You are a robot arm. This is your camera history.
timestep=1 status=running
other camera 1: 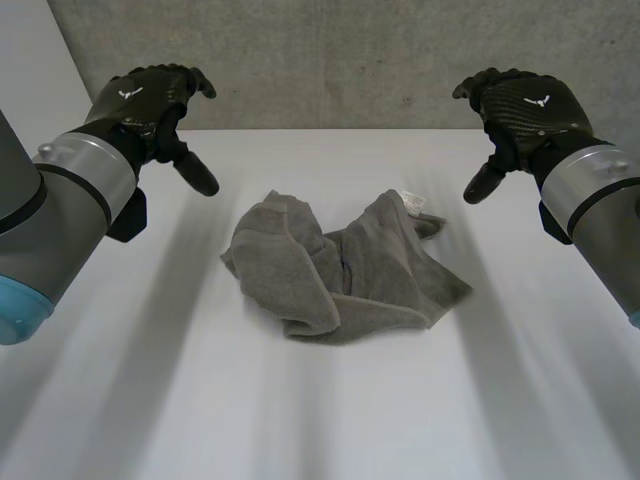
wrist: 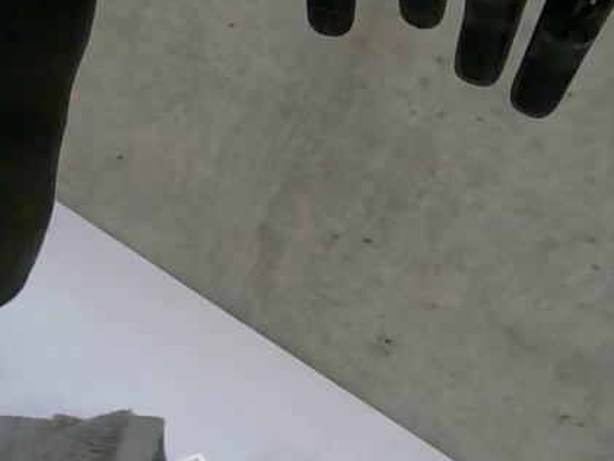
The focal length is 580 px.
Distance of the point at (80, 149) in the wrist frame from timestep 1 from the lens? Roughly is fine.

0.79 m

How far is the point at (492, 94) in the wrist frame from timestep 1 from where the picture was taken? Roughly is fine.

0.61 m

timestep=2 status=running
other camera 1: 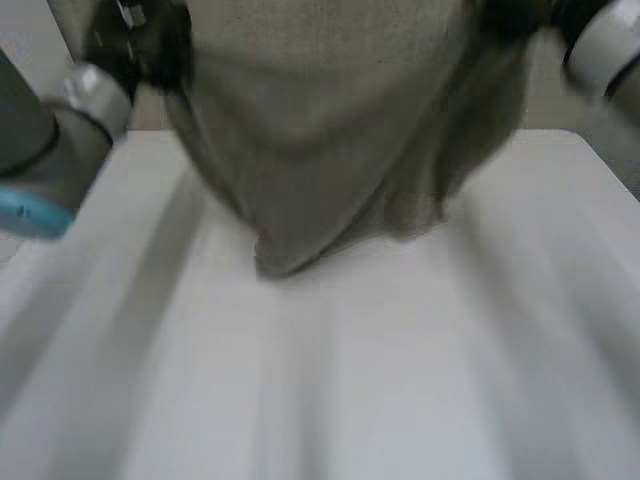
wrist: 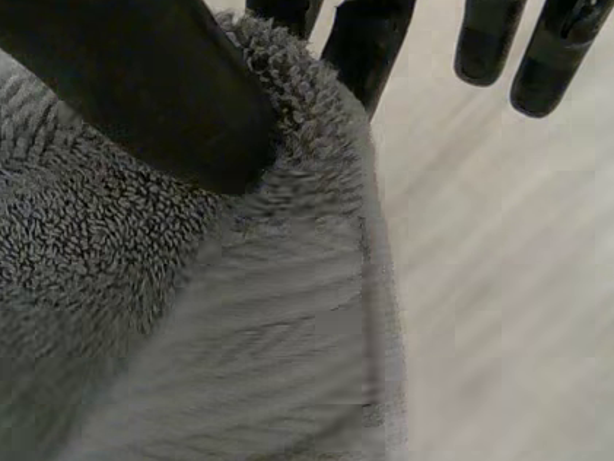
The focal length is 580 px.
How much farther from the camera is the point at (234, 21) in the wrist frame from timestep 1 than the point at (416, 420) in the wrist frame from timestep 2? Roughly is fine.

0.17 m

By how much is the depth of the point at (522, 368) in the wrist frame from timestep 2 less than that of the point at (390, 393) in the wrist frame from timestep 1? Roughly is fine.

0.15 m

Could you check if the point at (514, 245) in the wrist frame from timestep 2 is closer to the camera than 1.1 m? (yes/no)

yes

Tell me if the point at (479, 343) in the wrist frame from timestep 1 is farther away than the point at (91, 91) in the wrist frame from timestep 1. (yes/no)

no

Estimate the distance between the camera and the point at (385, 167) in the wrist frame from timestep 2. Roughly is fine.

0.62 m

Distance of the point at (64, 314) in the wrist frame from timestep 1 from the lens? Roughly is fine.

0.56 m

